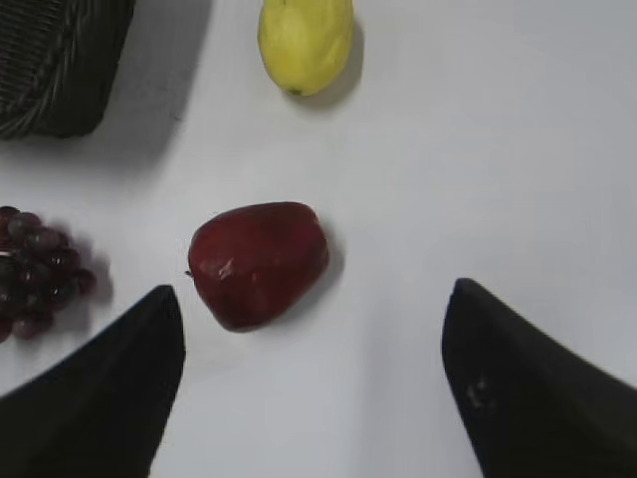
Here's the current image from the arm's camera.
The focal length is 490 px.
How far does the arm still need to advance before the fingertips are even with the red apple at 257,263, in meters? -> 0.127 m
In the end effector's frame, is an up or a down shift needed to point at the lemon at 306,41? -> up
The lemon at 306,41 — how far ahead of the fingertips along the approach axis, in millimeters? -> 210 mm
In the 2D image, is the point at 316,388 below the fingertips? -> yes
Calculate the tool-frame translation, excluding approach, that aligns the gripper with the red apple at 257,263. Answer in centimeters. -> 2.9 cm left; 5.4 cm down
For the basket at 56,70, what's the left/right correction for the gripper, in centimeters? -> 14.2 cm left
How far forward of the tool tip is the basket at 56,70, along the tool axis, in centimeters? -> 19.0 cm
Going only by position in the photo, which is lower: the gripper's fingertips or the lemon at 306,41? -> the gripper's fingertips
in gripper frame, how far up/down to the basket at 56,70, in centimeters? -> 3.6 cm up
